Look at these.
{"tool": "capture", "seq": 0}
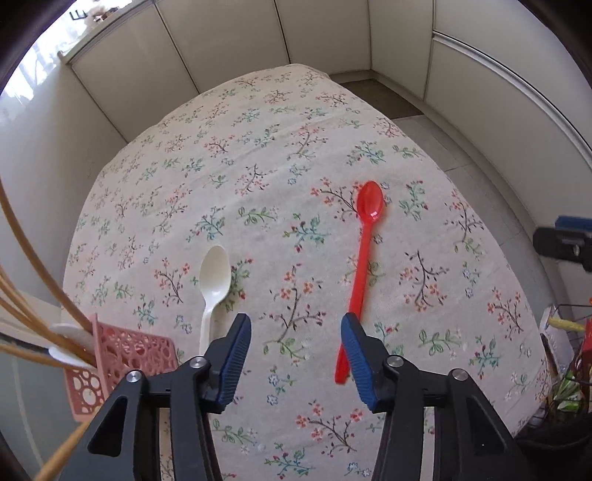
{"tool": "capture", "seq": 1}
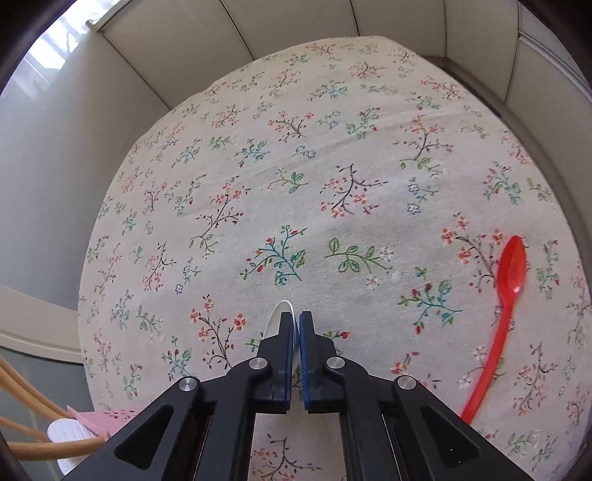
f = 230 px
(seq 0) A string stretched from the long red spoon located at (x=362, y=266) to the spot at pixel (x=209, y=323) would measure 0.145 m.
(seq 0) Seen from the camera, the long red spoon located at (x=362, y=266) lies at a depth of 0.191 m.
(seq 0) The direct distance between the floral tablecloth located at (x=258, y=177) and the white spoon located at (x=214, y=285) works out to 0.138 m.
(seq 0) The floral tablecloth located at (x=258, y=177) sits 0.260 m from the camera.
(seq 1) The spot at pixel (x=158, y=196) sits 0.251 m from the camera.
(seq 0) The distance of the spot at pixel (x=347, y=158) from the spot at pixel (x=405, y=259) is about 0.135 m.
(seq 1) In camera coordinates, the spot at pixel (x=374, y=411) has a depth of 0.055 m.
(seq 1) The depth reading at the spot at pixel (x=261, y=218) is 0.186 m.
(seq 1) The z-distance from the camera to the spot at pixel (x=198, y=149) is 0.255 m.
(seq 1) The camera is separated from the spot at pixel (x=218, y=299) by 0.172 m.
